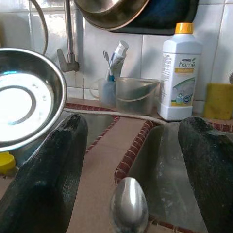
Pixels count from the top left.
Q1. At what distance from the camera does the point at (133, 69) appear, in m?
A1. 0.578 m

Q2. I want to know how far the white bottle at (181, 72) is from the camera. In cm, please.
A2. 44.6 cm

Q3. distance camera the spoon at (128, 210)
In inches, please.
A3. 7.8 in

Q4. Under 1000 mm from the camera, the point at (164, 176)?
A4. yep

